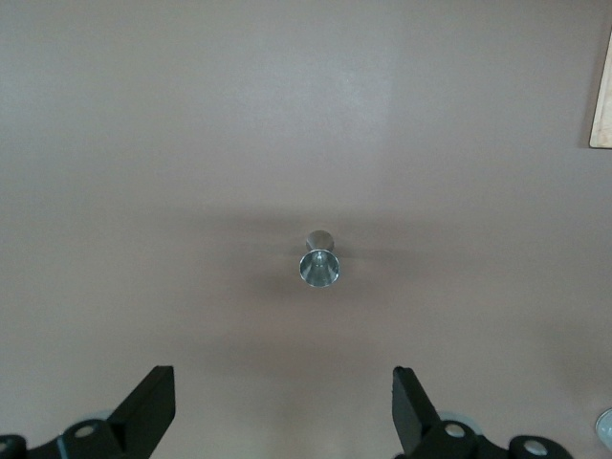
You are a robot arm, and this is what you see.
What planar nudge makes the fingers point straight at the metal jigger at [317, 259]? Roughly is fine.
Right by 2 centimetres, up by 1 centimetre
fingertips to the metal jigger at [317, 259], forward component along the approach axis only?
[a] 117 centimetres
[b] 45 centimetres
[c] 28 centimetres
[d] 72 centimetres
c
